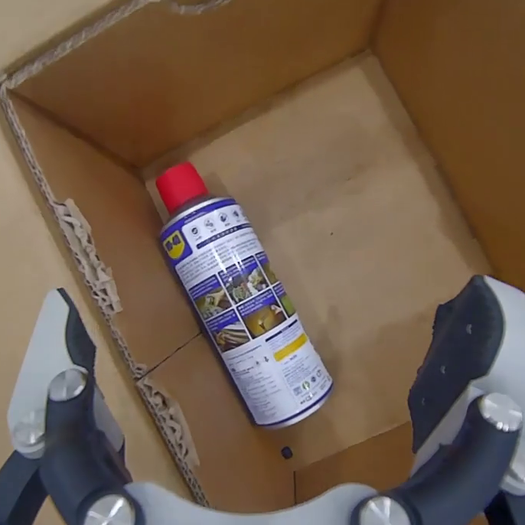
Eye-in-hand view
Question: What would a ruler say the can is, lengthwise? Answer in mm. Digits only.
Answer: 193

Question: how wide the can is? Answer in mm. Digits only.
Answer: 59

Question: How far is the box from where the picture was taken? Answer in mm. Digits only.
Answer: 183

Question: If I'm looking through this camera, how far away is the can? Answer in mm. Digits only.
Answer: 236

Question: need distance the box near (513, 112) to the can near (238, 296)
Answer in mm. Digits only.
Answer: 187

